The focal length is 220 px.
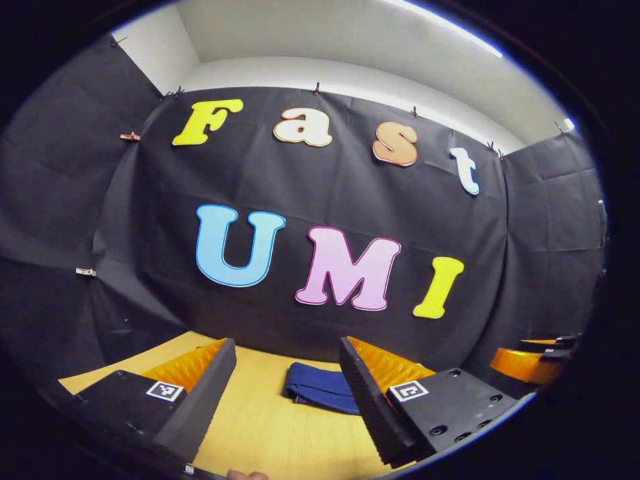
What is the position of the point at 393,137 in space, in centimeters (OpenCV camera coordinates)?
(28.9, -43.0, 67.9)

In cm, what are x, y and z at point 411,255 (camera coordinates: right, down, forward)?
(31.2, 5.8, 68.0)

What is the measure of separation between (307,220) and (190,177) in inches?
17.25

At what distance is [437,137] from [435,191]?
0.298 meters

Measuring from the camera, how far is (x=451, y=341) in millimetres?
724

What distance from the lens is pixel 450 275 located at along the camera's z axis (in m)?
0.694

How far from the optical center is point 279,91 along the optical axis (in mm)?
663

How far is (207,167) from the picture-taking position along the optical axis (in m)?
0.610

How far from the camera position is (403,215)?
675 mm

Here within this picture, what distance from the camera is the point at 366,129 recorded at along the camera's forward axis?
67.4 cm

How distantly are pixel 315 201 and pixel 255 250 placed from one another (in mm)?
247

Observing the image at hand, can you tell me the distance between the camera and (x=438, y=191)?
0.691 meters

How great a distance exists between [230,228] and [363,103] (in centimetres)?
74.7

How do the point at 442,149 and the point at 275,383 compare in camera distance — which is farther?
the point at 442,149

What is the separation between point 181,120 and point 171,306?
2.884 feet

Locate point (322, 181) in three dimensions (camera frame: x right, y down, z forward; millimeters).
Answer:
(11, -208, 649)

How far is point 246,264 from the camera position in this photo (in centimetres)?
61.7

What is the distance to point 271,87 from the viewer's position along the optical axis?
66.2 centimetres

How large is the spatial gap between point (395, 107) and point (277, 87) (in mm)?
505
